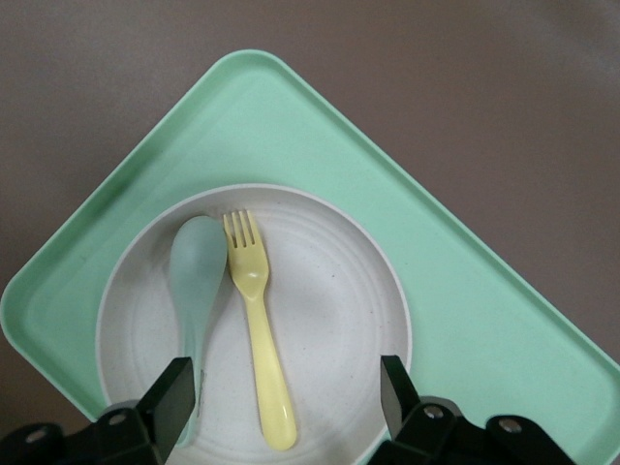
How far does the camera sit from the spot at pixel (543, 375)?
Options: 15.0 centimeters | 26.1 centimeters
26.1 centimeters

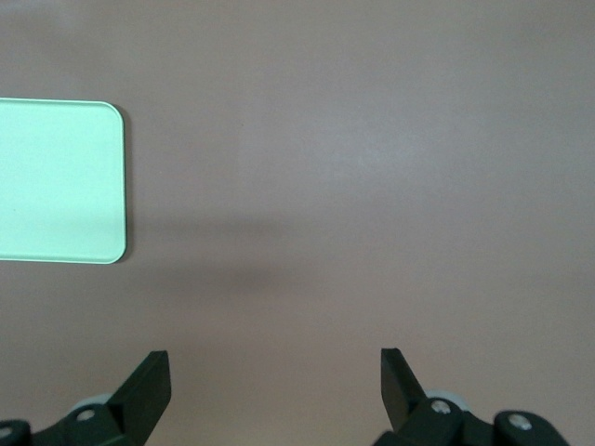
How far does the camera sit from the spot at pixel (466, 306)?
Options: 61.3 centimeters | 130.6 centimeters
61.3 centimeters

